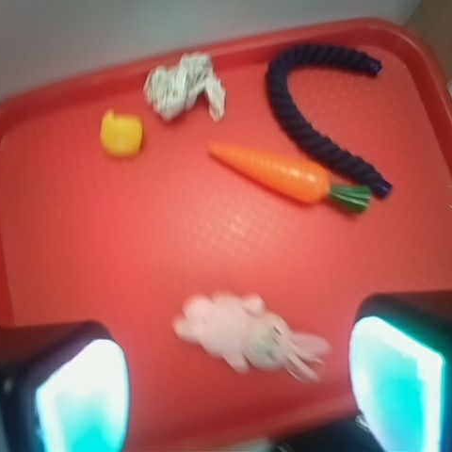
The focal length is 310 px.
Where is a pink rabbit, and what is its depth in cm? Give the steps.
Pixel: (246, 337)
Edges: (235, 369), (269, 311)
Span in the image = sqrt((269 - 235)^2 + (369 - 311)^2) = 67 px
Actual span: about 4.6 cm
Depth = focal length * actual span / span in the image = 310 * 4.6 / 67 = 21.3 cm
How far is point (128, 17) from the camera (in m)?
0.219
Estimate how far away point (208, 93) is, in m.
0.240
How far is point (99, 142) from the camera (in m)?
0.254
